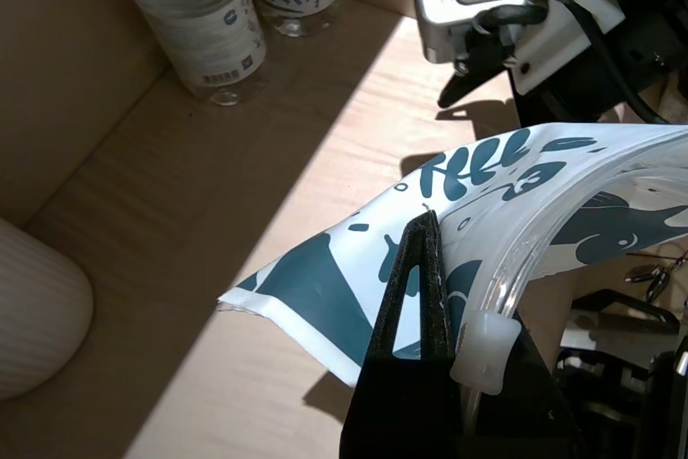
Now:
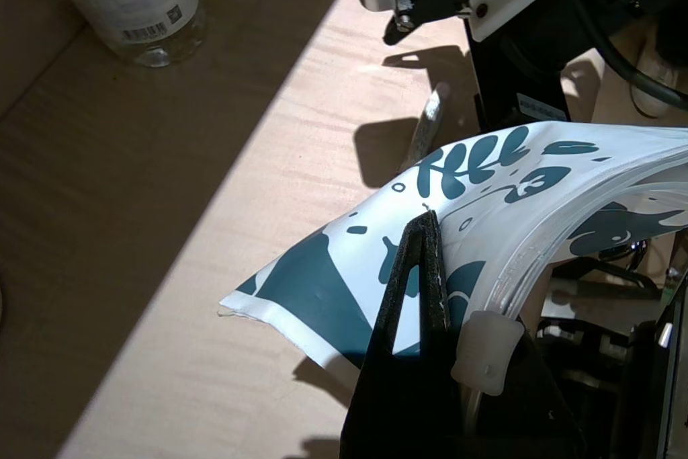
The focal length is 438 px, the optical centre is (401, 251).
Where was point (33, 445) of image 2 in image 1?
[116, 427]
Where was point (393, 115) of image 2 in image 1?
[430, 150]
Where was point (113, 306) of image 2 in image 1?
[185, 311]
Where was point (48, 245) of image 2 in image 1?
[132, 256]
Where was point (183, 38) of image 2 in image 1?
[251, 82]
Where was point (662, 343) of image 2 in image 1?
[680, 371]
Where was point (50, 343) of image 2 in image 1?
[131, 341]
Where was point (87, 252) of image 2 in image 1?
[164, 263]
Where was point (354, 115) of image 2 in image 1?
[397, 151]
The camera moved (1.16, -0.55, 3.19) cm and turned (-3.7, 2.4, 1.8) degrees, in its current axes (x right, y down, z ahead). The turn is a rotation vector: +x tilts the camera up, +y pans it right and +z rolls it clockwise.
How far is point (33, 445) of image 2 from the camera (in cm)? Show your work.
Match in image 1: (116, 427)
Lens distortion: small
Without the rotation = (116, 427) rotated by (3.7, -2.4, -1.8) degrees = (102, 408)
Parallax in x = 102 - 33 = 69 px
Pixels from centre = 102 - 401 = -299 px
Depth = (focal length × move right - pixels from centre × move ahead) / parallax = (438 × 1.16 - (-299) × 3.19) / 69 = (508.08 - (-953.81)) / 69 = 1461.89 / 69 = 21.2 cm
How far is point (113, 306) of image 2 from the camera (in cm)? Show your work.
Match in image 1: (185, 311)
Lens distortion: small
Without the rotation = (185, 311) rotated by (3.7, -2.4, -1.8) degrees = (165, 291)
Parallax in x = 165 - 113 = 52 px
Pixels from centre = 165 - 401 = -236 px
Depth = (focal length × move right - pixels from centre × move ahead) / parallax = (438 × 1.16 - (-236) × 3.19) / 52 = (508.08 - (-752.84)) / 52 = 1260.92 / 52 = 24.2 cm
